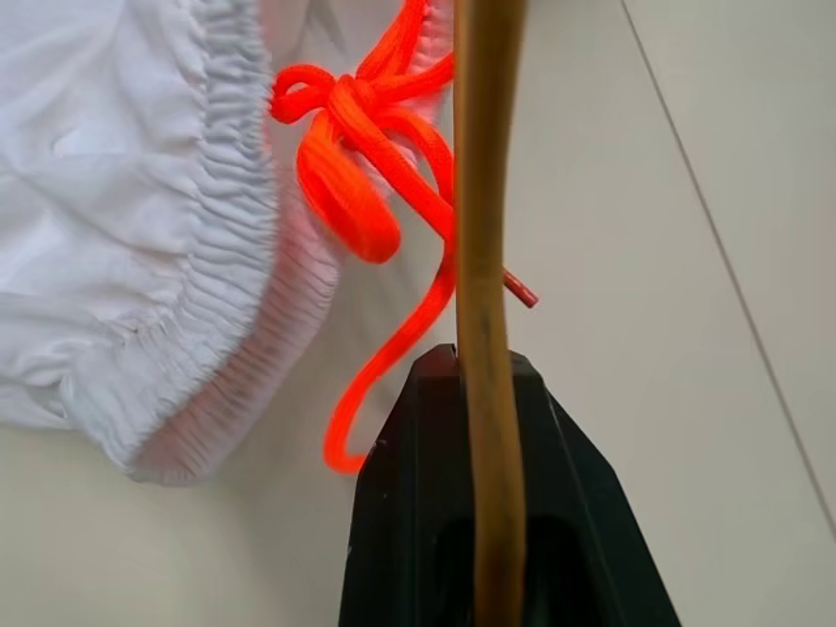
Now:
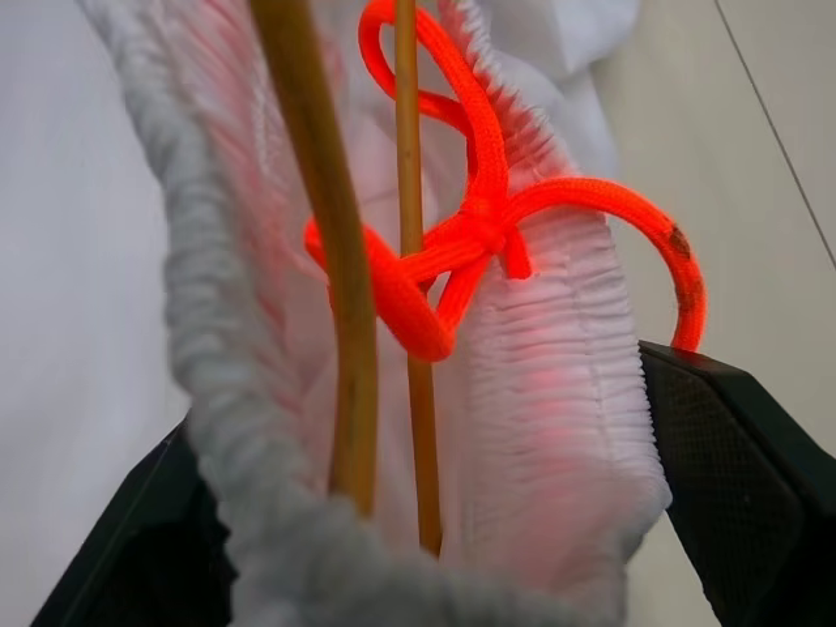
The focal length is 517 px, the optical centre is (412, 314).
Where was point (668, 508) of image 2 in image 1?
on the gripper
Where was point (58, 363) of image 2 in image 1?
out of view
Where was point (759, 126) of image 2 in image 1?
[686, 169]
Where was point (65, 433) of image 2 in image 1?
out of view
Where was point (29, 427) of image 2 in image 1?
out of view
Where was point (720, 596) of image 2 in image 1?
on the gripper
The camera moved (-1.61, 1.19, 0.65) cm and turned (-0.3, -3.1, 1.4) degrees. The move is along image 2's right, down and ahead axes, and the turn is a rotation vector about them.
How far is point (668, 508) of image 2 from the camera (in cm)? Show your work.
Same point in image 1: it moves with the camera, so can't triangulate
Estimated depth: about 7.7 cm
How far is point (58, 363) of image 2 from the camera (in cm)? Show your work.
Same point in image 1: out of view, so can't triangulate
Estimated depth: about 12.4 cm
